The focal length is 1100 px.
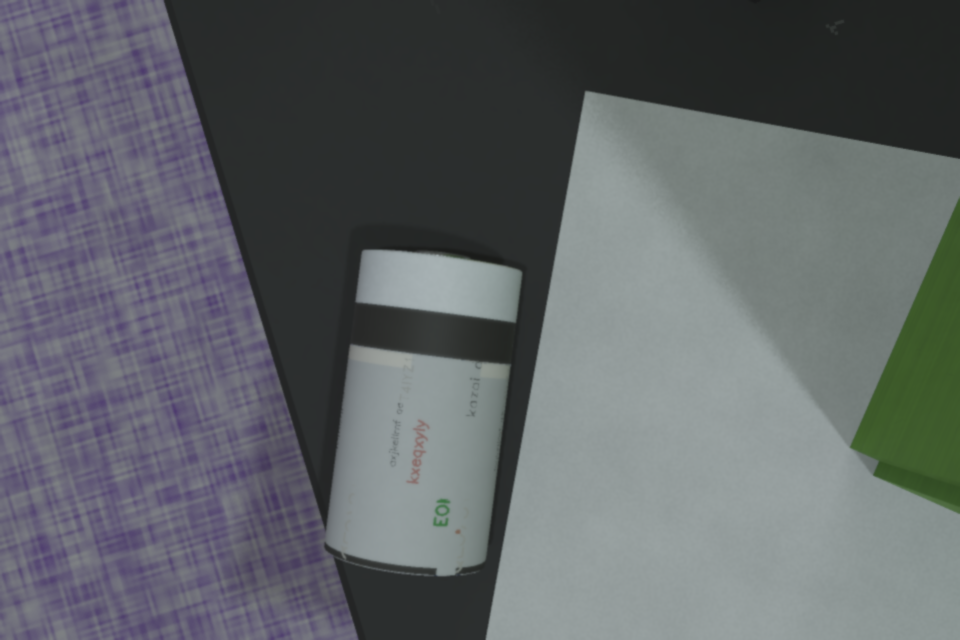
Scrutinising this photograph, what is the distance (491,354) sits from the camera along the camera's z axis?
0.703ft

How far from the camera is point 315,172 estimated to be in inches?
9.54

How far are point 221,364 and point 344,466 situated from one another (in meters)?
0.75

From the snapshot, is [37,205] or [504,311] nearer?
[504,311]

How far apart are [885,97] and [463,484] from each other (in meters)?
0.13

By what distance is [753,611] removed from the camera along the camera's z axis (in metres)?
0.24

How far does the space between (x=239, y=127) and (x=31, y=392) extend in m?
0.78

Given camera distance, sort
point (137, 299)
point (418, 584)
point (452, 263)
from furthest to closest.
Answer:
point (137, 299), point (418, 584), point (452, 263)

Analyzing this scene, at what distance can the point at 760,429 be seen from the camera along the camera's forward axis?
24.1 centimetres

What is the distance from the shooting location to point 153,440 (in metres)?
0.94

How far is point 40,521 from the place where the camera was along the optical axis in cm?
93.9

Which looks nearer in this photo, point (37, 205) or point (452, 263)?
point (452, 263)

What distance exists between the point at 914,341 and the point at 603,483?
2.84 inches

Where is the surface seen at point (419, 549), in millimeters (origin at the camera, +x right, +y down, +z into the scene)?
(-11, 44, 209)

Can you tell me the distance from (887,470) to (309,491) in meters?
0.75

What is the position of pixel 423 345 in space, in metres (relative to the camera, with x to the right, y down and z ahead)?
(-0.011, 0.005, 0.209)

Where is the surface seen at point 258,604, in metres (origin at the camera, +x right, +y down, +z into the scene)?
(-0.189, 0.242, 0.938)

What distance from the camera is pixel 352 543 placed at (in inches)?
8.33

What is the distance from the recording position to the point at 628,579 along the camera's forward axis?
0.789 ft

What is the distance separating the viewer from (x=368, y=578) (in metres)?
0.24

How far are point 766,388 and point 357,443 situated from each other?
9.1cm

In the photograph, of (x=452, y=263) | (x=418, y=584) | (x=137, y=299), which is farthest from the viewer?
(x=137, y=299)

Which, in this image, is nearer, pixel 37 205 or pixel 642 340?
pixel 642 340
